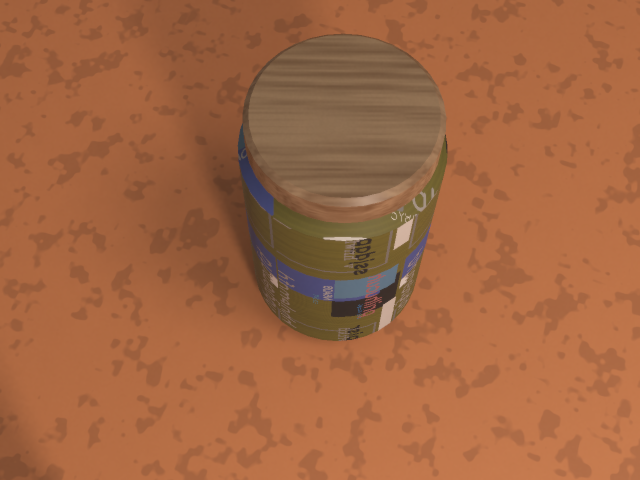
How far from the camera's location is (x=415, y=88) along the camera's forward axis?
11.48 inches

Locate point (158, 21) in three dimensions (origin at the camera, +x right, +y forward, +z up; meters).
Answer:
(-0.080, 0.456, 0.109)

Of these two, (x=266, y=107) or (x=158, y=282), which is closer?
(x=266, y=107)

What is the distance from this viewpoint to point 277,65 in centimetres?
29.5

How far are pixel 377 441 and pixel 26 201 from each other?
189 mm

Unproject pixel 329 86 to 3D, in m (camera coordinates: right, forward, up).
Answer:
(0.003, 0.292, 0.049)

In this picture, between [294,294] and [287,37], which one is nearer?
[294,294]

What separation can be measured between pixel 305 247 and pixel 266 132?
0.135 feet

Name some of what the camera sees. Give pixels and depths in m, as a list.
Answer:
- jar (340, 181): 0.277 m

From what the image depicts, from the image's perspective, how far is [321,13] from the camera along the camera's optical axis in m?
0.459

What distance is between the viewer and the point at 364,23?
1.498 ft

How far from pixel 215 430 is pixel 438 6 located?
237mm

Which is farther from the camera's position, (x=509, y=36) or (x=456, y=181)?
(x=509, y=36)

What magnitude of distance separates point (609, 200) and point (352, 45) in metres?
0.174

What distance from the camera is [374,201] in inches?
10.88

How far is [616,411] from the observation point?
0.374 meters

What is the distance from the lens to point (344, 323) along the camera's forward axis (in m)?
0.361

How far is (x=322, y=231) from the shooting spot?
0.290m
